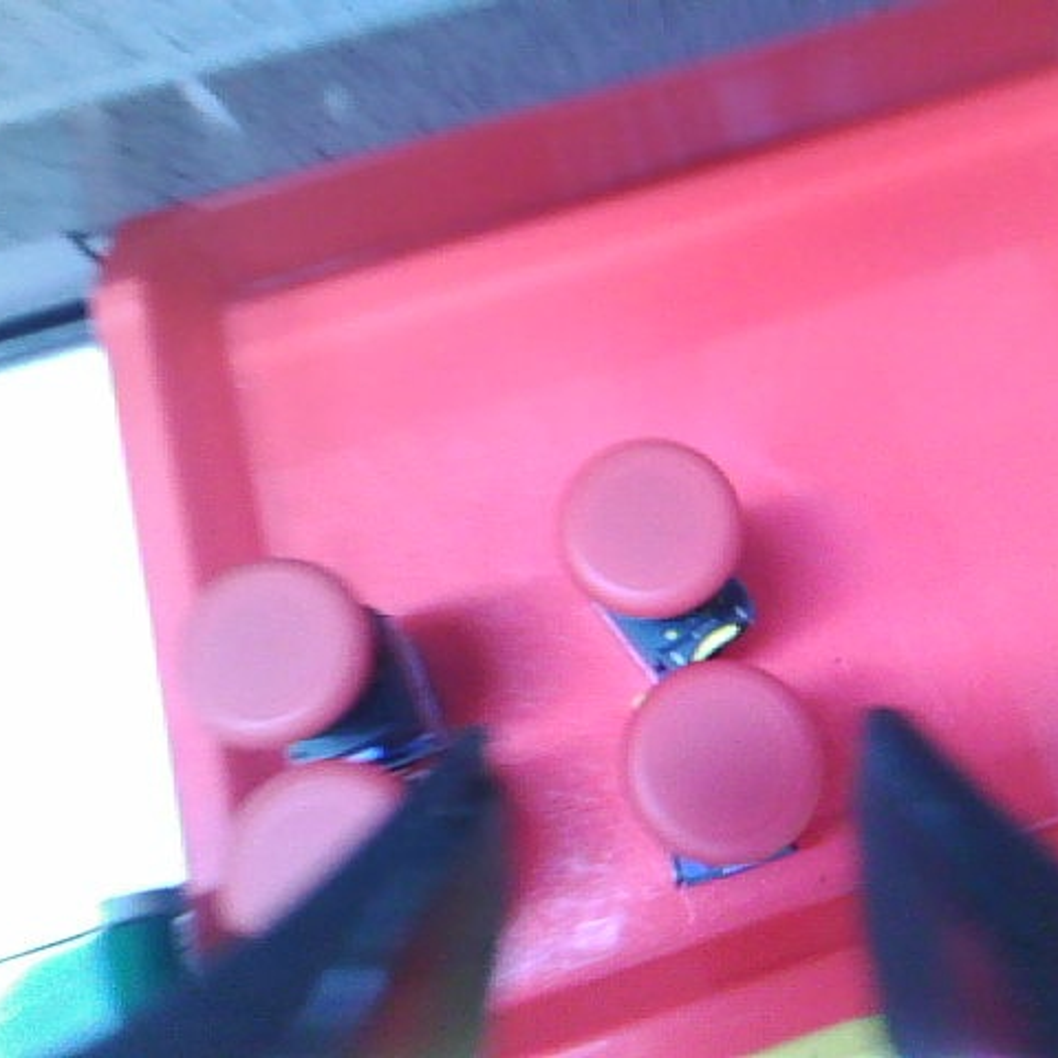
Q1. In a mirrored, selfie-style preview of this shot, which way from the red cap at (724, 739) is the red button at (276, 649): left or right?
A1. right

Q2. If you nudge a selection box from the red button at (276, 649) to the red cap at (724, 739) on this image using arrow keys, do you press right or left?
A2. right

